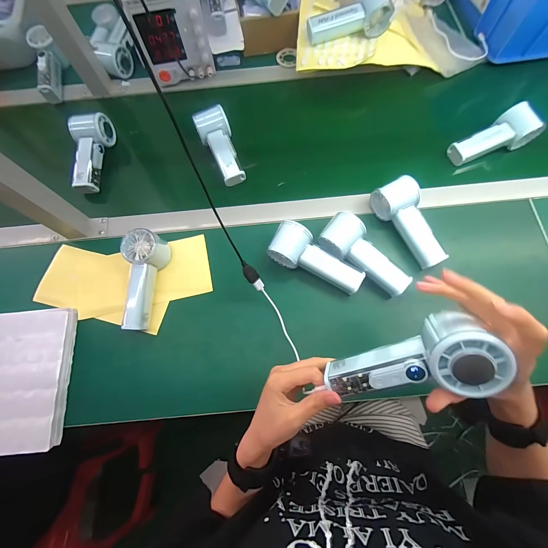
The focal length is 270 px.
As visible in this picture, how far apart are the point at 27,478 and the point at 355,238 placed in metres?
0.78

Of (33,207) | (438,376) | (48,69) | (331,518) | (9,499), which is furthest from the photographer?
(48,69)

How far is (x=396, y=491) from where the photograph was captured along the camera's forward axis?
1.149ft

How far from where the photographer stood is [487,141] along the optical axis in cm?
48.0

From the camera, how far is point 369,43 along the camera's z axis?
52.7 centimetres

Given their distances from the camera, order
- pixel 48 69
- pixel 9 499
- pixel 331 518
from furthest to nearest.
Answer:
1. pixel 48 69
2. pixel 9 499
3. pixel 331 518

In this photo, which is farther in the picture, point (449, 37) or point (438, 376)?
point (449, 37)

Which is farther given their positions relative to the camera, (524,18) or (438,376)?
(524,18)

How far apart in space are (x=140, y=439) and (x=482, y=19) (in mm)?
1488

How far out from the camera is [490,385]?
0.21 m

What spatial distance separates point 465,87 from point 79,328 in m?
0.93

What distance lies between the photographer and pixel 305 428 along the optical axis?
0.50 m

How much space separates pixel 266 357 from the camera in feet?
1.31

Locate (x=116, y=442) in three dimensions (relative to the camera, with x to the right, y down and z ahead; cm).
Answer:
(-44.9, 47.9, 76.2)

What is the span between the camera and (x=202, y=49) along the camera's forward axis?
1.736ft

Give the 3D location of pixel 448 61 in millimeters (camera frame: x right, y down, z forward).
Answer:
(369, -451, 568)

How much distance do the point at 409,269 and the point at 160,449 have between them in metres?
1.04

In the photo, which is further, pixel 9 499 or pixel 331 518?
pixel 9 499

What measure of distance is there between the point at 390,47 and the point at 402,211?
0.37m

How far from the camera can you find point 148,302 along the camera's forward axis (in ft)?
1.40

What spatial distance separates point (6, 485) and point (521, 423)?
0.81 meters

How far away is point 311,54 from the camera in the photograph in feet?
1.72

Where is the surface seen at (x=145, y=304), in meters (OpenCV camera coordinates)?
(-0.202, 0.048, 0.422)
